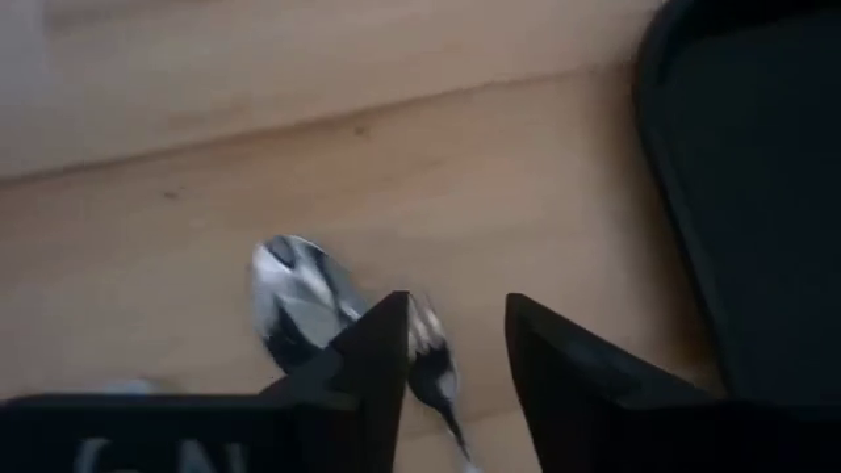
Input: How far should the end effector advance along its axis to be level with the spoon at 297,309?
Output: 4.7 cm
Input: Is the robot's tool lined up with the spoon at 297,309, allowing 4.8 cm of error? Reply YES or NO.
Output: NO
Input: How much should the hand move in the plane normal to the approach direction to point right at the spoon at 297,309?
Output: 5.8 cm to the left; 2.5 cm down
